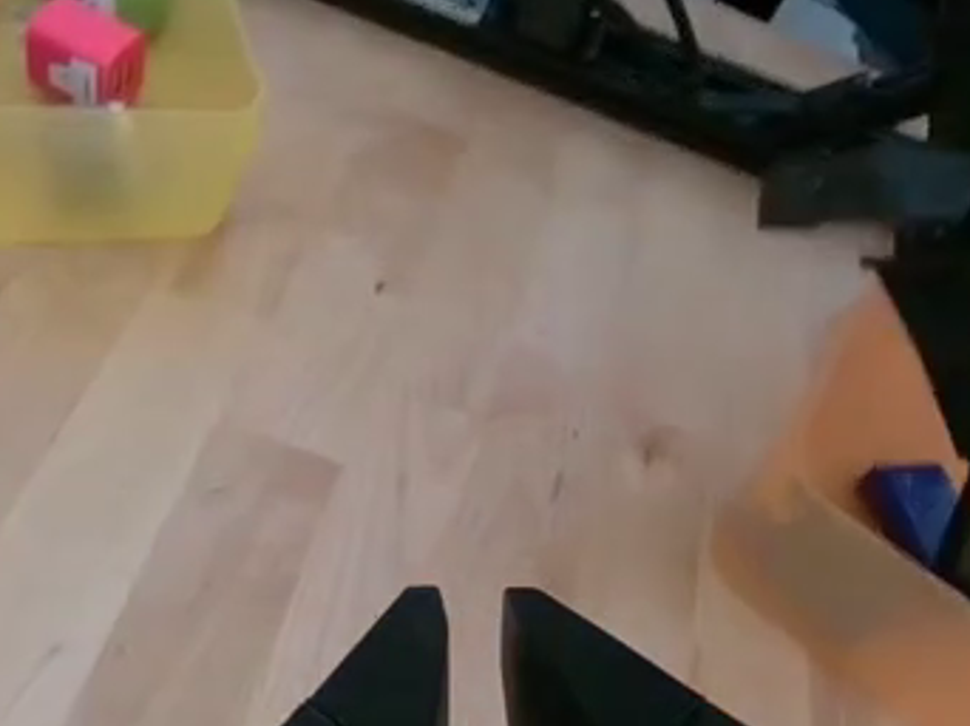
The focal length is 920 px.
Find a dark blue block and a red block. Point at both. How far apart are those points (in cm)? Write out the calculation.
Dark blue block: pixel (909, 492), depth ~ 35.8 cm
Red block: pixel (83, 49), depth ~ 37.3 cm
Gap across the image ~ 37.5 cm
Depth gap = 37.3 - 35.8 = 1.5 cm
Total distance = sqrt(gap across the image**2 + depth gap**2) = sqrt(37.5**2 + 1.5**2) = 37.5 cm
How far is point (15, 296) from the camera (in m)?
0.34
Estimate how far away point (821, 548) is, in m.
0.31
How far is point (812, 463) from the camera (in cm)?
37.7
